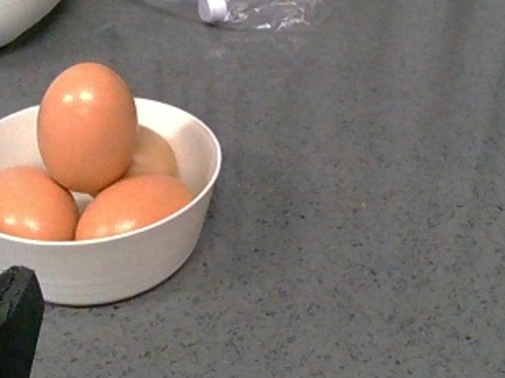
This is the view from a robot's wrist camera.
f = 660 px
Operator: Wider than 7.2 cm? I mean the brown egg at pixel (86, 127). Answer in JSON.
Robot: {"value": false}
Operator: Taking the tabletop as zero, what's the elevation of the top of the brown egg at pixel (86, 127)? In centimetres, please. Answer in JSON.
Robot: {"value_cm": 8.6}
